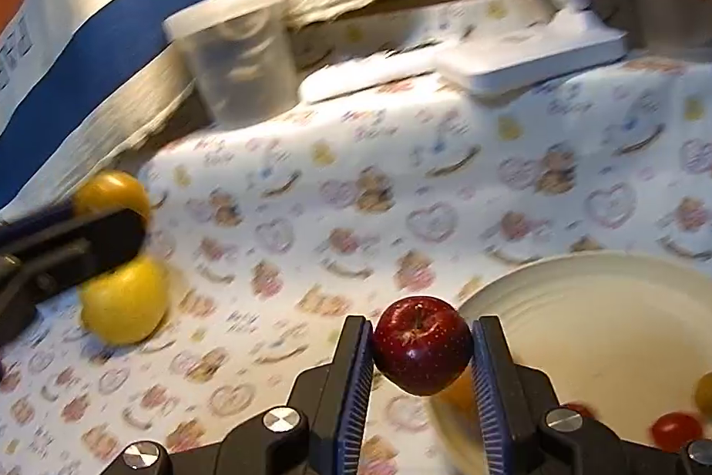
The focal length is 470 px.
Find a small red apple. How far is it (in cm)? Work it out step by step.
Location: (422, 355)
Endpoints: (385, 308), (457, 380)
Size in pixels = sqrt((457 - 385)^2 + (380 - 308)^2) = 102 px
Actual size: about 2.6 cm
Distance = focal length * actual size / size in pixels = 470 * 2.6 / 102 = 12.0 cm
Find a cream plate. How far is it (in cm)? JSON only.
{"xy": [623, 305], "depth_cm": 28.6}
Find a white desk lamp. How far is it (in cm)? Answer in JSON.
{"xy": [538, 58], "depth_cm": 28.5}
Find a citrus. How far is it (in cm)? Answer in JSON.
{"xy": [109, 193], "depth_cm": 13.0}
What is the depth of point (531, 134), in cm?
30.9
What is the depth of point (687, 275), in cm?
27.3
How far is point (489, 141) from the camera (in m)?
0.316
